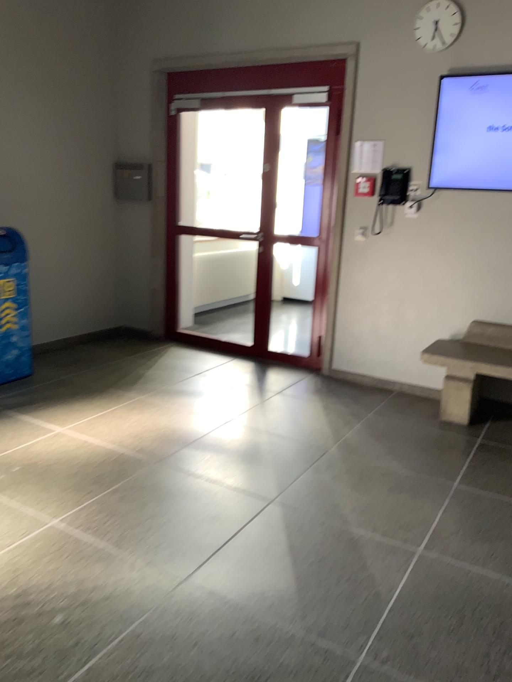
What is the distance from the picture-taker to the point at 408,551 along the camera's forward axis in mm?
2346

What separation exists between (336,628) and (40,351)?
3.66 meters

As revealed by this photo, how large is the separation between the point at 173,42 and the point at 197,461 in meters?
3.74

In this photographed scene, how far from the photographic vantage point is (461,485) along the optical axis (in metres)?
2.92

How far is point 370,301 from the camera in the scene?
4.35 meters

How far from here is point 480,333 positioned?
3828 millimetres

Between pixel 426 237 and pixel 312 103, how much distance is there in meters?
1.38

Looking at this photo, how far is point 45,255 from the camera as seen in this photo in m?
4.84

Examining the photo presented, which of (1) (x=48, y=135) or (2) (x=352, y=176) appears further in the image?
(1) (x=48, y=135)

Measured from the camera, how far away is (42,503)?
2.58 meters

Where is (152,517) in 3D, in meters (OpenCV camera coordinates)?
(-0.46, 0.78, 2.51)

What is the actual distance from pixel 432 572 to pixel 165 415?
6.43 ft

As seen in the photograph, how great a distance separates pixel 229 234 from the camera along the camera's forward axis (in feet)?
16.3

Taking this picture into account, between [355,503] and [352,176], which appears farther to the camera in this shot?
[352,176]

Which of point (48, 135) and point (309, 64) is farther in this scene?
point (48, 135)

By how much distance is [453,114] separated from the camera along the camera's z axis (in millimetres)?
3738

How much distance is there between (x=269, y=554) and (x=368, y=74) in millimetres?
3327

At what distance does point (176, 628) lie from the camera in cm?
188

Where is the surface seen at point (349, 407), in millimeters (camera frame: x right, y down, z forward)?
(639, 476, 3965)

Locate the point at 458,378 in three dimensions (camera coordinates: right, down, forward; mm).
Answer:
(1268, 248, 3600)

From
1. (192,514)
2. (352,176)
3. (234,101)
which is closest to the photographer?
(192,514)

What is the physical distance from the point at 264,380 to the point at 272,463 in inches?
55.6

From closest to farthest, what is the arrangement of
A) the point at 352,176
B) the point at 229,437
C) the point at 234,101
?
the point at 229,437
the point at 352,176
the point at 234,101
